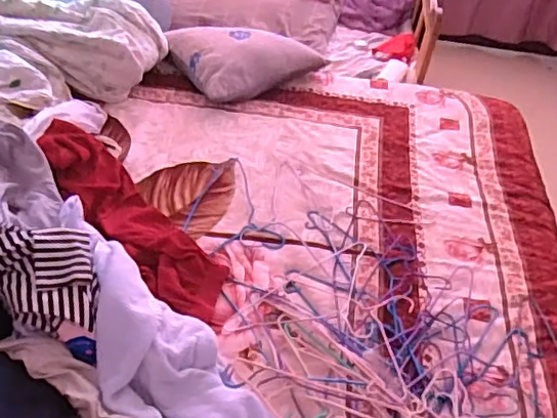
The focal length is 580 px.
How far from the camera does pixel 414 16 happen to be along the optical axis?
2257 millimetres

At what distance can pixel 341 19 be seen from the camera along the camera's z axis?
2275mm

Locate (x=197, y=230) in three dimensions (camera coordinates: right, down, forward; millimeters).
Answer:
(-187, 48, 1321)

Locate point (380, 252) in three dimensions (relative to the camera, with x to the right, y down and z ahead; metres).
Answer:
(0.233, 0.100, 1.328)

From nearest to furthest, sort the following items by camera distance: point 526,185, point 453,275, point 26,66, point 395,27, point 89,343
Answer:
point 89,343 < point 453,275 < point 26,66 < point 526,185 < point 395,27

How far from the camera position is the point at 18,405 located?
34.61 inches

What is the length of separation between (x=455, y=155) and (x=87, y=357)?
1.159m

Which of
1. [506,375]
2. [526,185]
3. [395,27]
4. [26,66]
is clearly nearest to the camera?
[506,375]

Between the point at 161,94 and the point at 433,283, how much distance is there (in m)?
0.948

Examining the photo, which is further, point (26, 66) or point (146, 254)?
point (26, 66)

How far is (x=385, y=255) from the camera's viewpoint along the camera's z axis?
1323 mm

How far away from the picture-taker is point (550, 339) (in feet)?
3.990

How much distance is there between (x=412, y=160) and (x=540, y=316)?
0.555 metres

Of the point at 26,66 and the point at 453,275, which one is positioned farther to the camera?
the point at 26,66

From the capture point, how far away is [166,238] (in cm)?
123.9

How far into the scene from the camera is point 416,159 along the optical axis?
1.635 meters

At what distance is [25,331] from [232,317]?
0.393m

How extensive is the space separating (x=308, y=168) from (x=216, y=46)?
51.4cm

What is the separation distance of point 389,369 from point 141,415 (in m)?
0.452

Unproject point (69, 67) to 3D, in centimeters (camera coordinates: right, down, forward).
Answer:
(-56.4, -38.2, 153.9)

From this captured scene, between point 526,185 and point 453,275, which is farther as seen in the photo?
point 526,185

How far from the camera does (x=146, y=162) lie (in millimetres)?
1469

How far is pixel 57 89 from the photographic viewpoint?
4.959 feet
